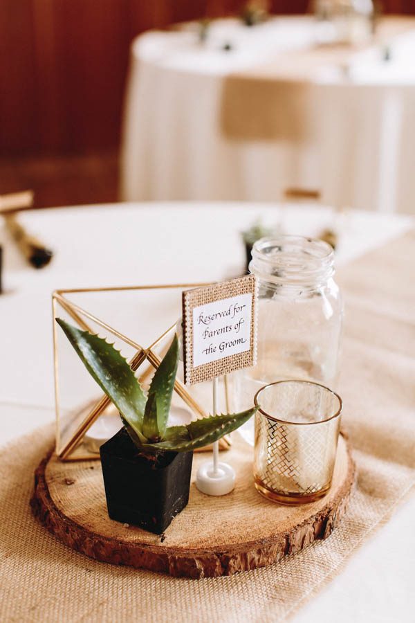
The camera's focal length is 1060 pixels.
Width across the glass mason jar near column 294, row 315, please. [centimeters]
The glass mason jar near column 294, row 315 is roughly 8.3 centimeters across.
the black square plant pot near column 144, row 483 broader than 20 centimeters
nope
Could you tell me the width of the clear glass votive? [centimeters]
The clear glass votive measures 6.9 centimeters across.
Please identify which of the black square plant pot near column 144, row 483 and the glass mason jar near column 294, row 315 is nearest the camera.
Looking at the black square plant pot near column 144, row 483 and the glass mason jar near column 294, row 315, the camera sits closer to the black square plant pot.
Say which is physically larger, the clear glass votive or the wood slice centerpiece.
In the comparison of the wood slice centerpiece and the clear glass votive, the larger is the wood slice centerpiece.
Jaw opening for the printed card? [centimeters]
In reality, the printed card is 6.1 centimeters wide.
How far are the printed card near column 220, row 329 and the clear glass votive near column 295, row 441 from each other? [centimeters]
A straight line from the printed card near column 220, row 329 to the clear glass votive near column 295, row 441 would be 11.1 centimeters long.
